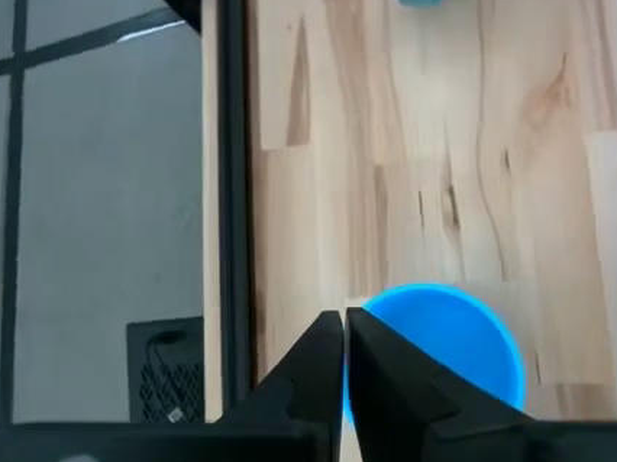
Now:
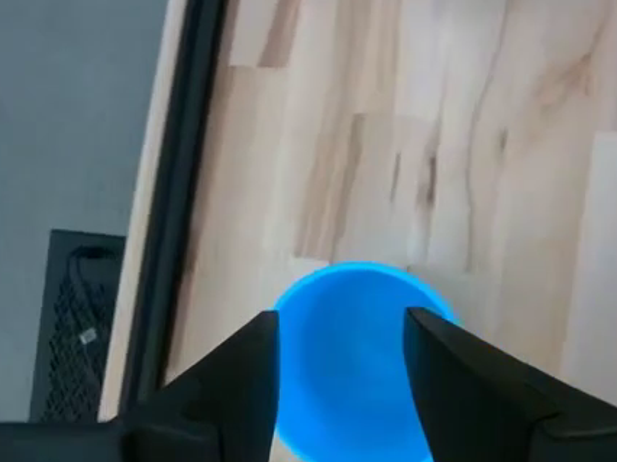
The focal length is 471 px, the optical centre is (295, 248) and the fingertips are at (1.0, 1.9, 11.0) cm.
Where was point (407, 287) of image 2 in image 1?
[456, 300]
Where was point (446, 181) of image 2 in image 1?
[466, 205]
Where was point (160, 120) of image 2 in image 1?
[214, 207]
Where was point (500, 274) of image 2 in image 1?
[534, 275]
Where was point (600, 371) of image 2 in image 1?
out of view
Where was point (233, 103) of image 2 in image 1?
[271, 181]
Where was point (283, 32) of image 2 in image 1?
[300, 114]
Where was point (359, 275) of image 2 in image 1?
[412, 296]
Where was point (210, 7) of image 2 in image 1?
[238, 109]
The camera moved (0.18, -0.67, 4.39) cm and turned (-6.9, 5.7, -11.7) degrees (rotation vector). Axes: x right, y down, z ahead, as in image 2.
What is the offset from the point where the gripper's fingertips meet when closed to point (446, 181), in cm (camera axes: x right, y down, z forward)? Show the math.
Match in image 1: (466, 205)
Lens distortion: small
With the camera's turn undone = (466, 205) rotated by (6.9, -5.7, 11.7) degrees = (428, 180)
Parallax in x = 428 - 446 = -18 px
Pixels from centre = 428 - 295 = 133 px
Depth = (focal length · move right - pixels from centre · move ahead) / parallax = (471 · 0.18 - 133 · 4.39) / (-18) = (84.78 - 583.87) / (-18) = -499.09 / (-18) = 27.7 cm
Right of the camera = (x - centre x) · depth / focal length = (446 - 295) · 27.7 / 471 = 8.9 cm
Down from the camera = (y - centre y) · depth / focal length = (181 - 248) · 27.7 / 471 = -3.9 cm
Offset = (right, down, depth) - fingertips = (8.9, -3.9, 27.7) - (1.0, 1.9, 11.0) = (7.9, -5.8, 16.7) cm
Would closing now pinch that exact spot? no
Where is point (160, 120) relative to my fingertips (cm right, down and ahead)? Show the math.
Match in image 1: (214, 207)
Lens distortion: small, but there's too little parallax to triangulate reliably
Estimated depth ≈ 30.5 cm
Right of the camera = (x - centre x) · depth / focal length = (160 - 295) · 30.5 / 471 = -8.7 cm
Down from the camera = (y - centre y) · depth / focal length = (120 - 248) · 30.5 / 471 = -8.3 cm
Offset = (right, down, depth) - fingertips = (-8.7, -8.3, 30.5) - (1.0, 1.9, 11.0) = (-9.7, -10.2, 19.5) cm
Would closing now pinch that exact spot? no
